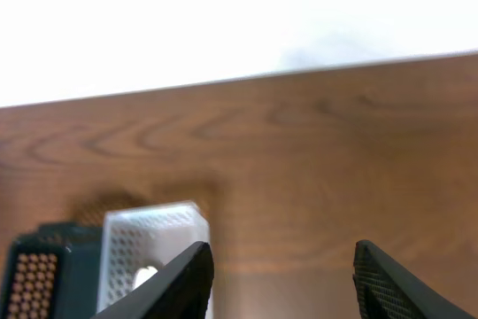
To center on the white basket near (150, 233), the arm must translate left.
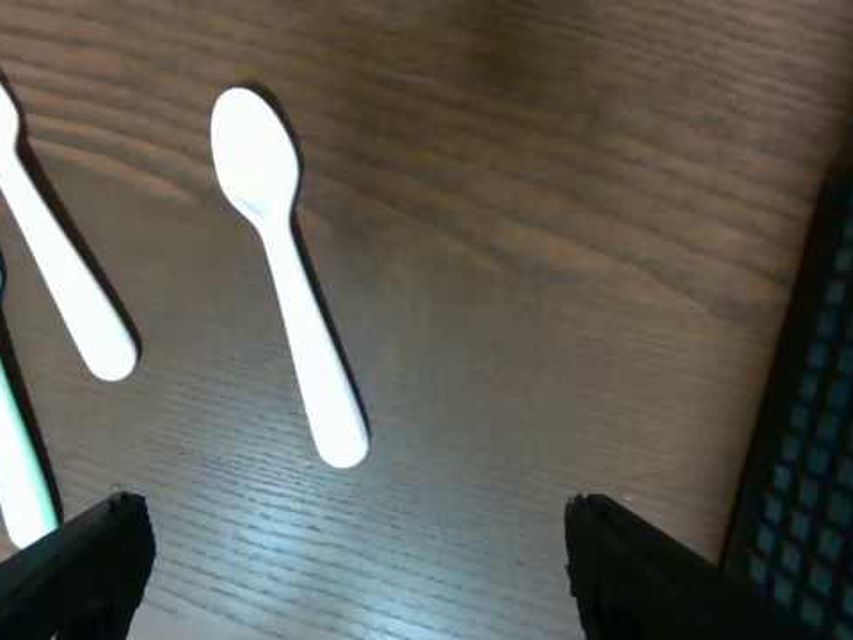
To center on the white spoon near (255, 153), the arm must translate left.
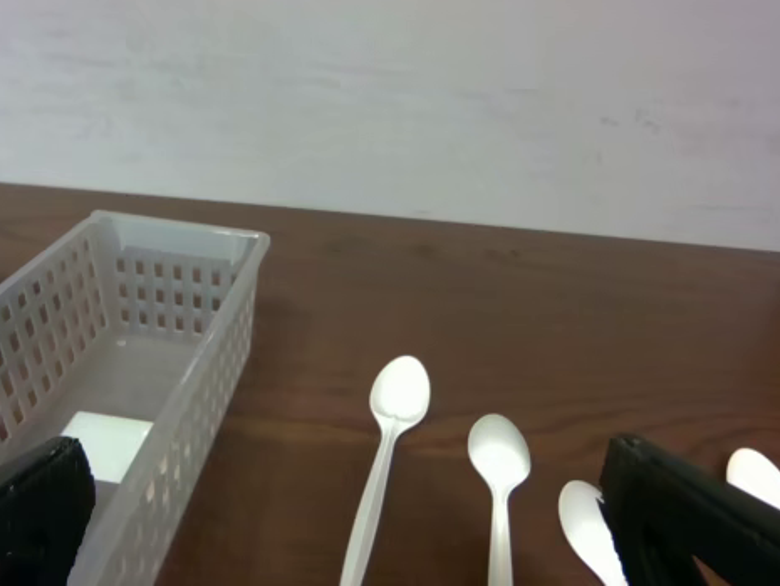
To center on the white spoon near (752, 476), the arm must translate right.
